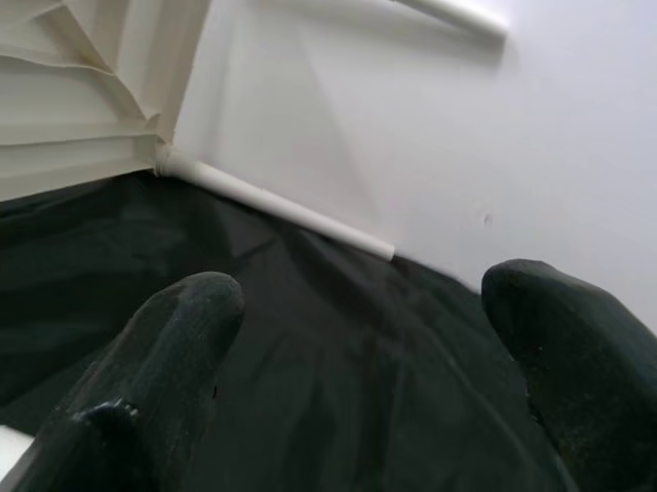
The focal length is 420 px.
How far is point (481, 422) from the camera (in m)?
0.30
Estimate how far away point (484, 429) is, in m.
0.30
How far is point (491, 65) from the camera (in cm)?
53.4
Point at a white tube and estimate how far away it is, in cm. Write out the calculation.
Position in the image: (175, 164)
Opposite edges: (157, 157), (388, 260)
Apparent size = sqrt((388 - 157)^2 + (260 - 157)^2) = 253 px
Real size ≈ 35.8 cm
Depth = focal length * real size / apparent size = 420 * 35.8 / 253 = 59.4 cm
